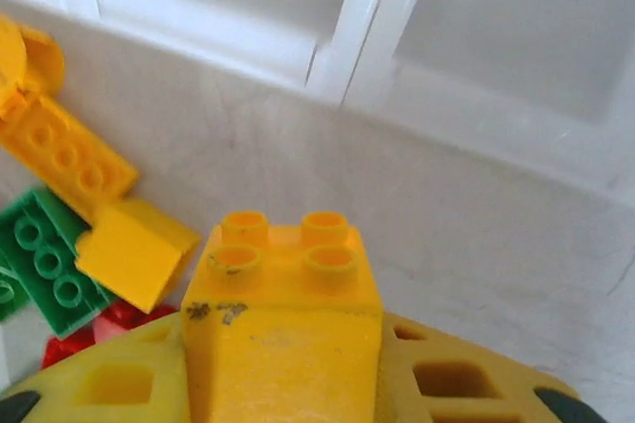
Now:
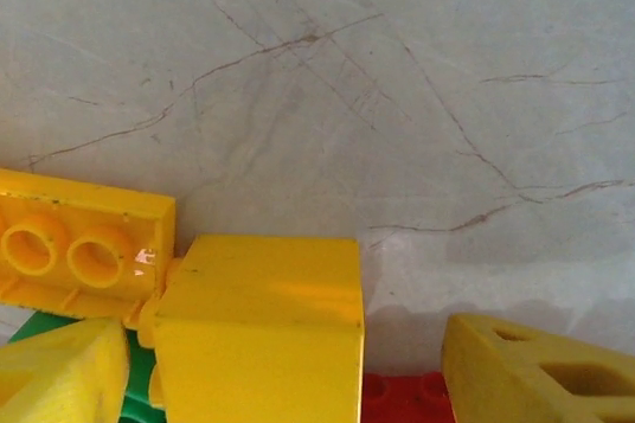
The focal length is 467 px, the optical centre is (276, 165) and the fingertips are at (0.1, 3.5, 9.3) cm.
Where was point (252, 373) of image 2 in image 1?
[129, 248]
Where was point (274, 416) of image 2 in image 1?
[125, 271]
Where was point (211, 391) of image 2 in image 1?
[107, 248]
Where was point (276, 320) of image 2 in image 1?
[152, 230]
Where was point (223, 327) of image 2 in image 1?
[130, 223]
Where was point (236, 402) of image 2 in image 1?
[114, 257]
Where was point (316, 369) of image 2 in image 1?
[155, 258]
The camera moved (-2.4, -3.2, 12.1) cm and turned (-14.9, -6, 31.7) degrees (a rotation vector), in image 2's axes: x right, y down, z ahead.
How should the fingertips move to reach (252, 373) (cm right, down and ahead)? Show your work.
Same point in image 1: (129, 248)
Lens distortion: small
With the camera's turn undone = (129, 248) rotated by (14.9, 6, -31.7) degrees = (212, 180)
Disparity in y = 180 − 373 = -193 px
Pixels from centre = 180 − 165 = 15 px
Depth = (focal length × move down − pixels from centre × move ahead) / disparity = (467 × (-3.2) − 15 × 12.1) / (-193) = (-1494.4 − 181.5) / (-193) = -1675.9 / (-193) = 8.7 cm
Right of the camera = (x − centre x) × depth / focal length = (252 − 276) × 8.7 / 467 = -0.4 cm
Down from the camera = (y − centre y) × depth / focal length = (373 − 165) × 8.7 / 467 = 3.9 cm
Offset = (right, down, depth) − fingertips = (-0.4, 3.9, 8.7) − (0.1, 3.5, 9.3) = (-0.5, 0.4, -0.6) cm
Between the fingers? yes
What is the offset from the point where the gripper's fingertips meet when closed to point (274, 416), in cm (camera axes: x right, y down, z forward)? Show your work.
Same point in image 1: (125, 271)
Lens distortion: small
With the camera's turn undone = (125, 271) rotated by (14.9, 6, -31.7) degrees = (221, 199)
Disparity in y = 199 − 416 = -217 px
Pixels from centre = 199 − 165 = 34 px
Depth = (focal length × move down − pixels from centre × move ahead) / disparity = (467 × (-3.2) − 34 × 12.1) / (-217) = (-1494.4 − 411.4) / (-217) = -1905.8 / (-217) = 8.8 cm
Right of the camera = (x − centre x) × depth / focal length = (274 − 276) × 8.8 / 467 = 0.0 cm
Down from the camera = (y − centre y) × depth / focal length = (416 − 165) × 8.8 / 467 = 4.7 cm
Offset = (right, down, depth) − fingertips = (0.0, 4.7, 8.8) − (0.1, 3.5, 9.3) = (-0.1, 1.2, -0.5) cm
Between the fingers? yes
